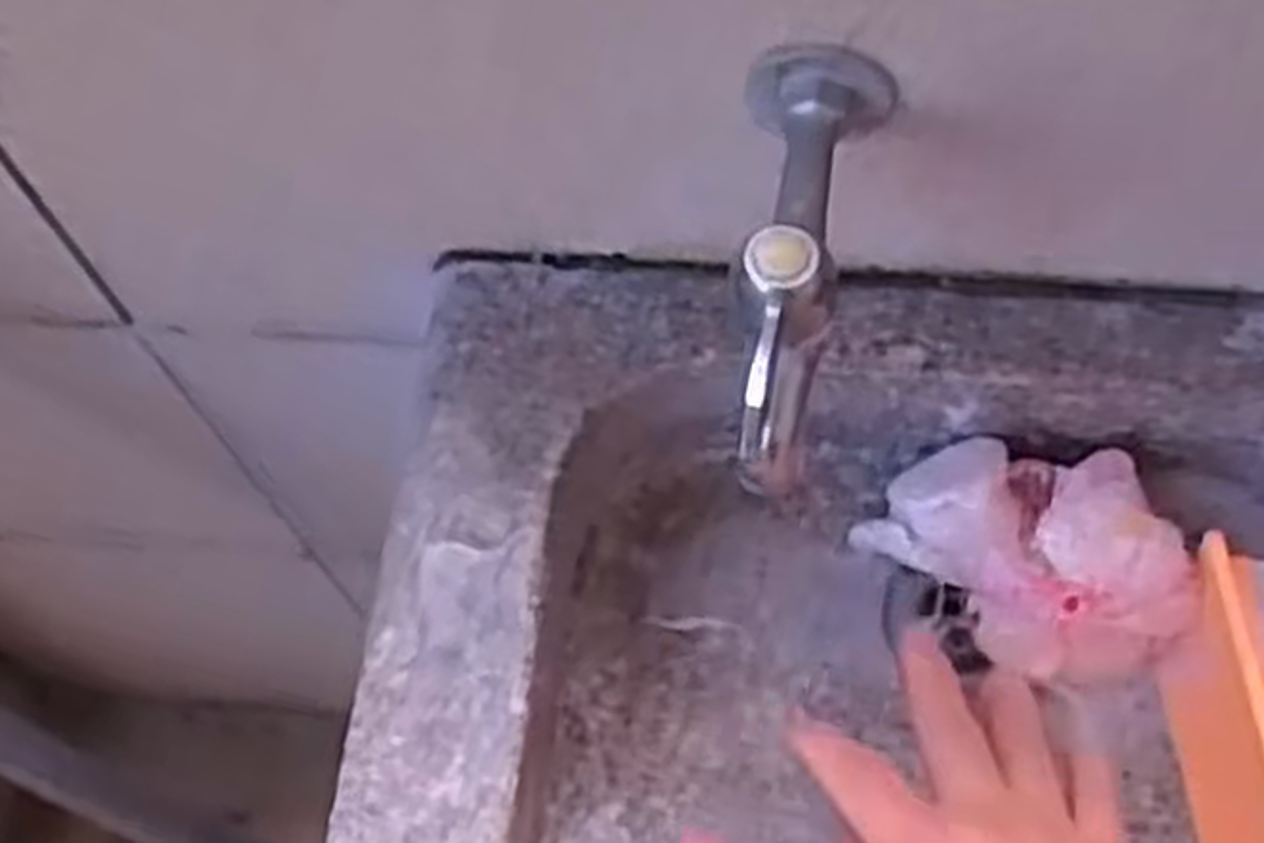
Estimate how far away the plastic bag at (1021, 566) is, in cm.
60.3
